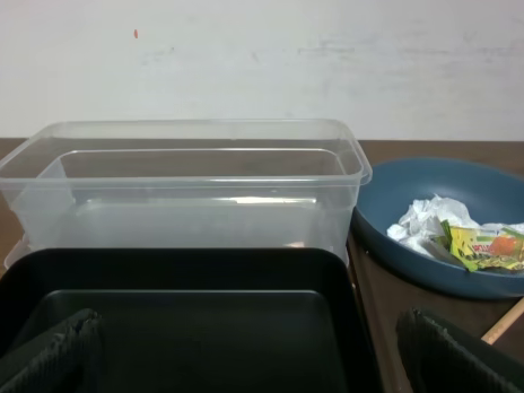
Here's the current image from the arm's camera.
the black tray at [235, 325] ahead of fingertips along the approach axis - 14.5 centimetres.
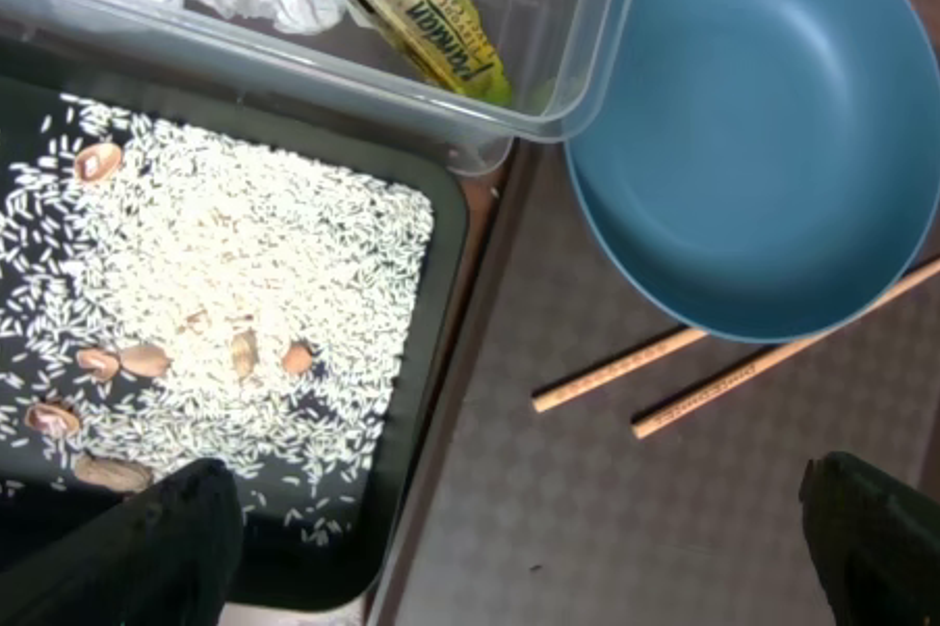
the small light blue bowl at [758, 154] ahead of fingertips along the approach axis - 27.4 centimetres.
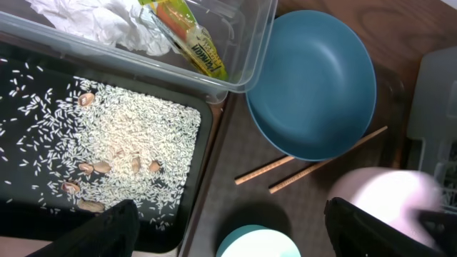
the dark blue bowl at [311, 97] ahead of fingertips along the approach axis - 27.4 centimetres.
